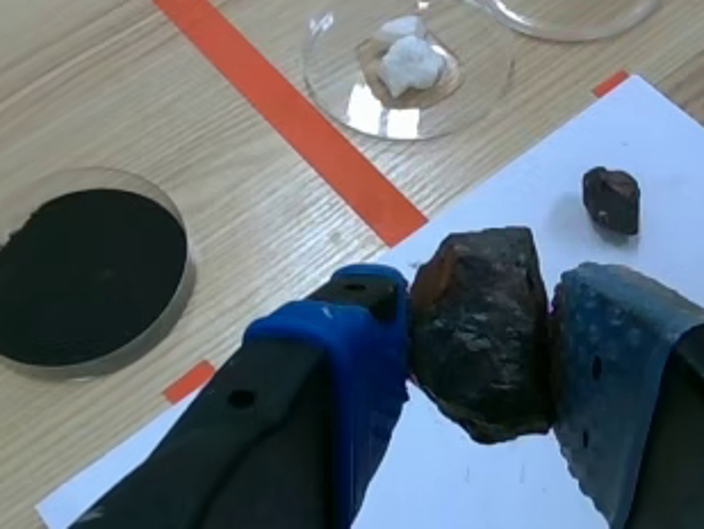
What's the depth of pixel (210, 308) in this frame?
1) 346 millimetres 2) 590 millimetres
1
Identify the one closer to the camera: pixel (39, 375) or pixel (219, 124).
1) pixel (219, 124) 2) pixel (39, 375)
2
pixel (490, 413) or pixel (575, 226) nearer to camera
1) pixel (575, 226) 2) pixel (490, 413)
2
